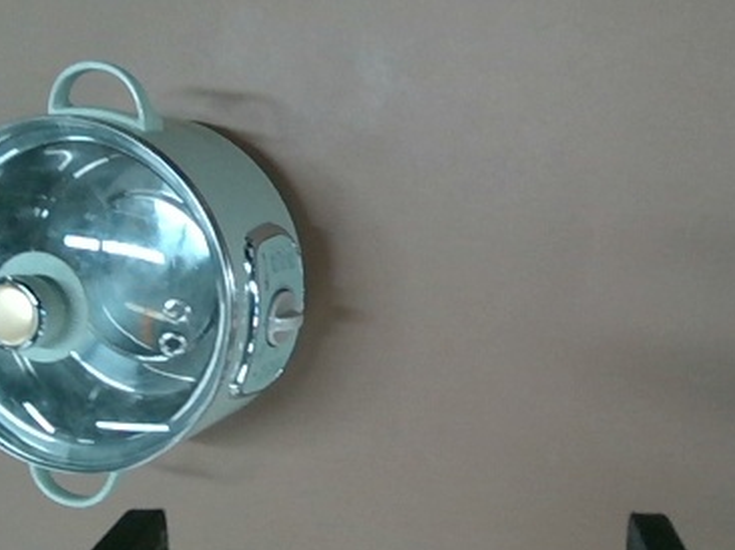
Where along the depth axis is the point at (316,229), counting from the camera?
62.4 centimetres
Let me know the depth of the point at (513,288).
58.5 centimetres
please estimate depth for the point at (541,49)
55.5 centimetres
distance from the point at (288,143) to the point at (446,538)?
34.2 centimetres
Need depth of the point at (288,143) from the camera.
62.0 centimetres
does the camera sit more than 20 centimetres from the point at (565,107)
yes
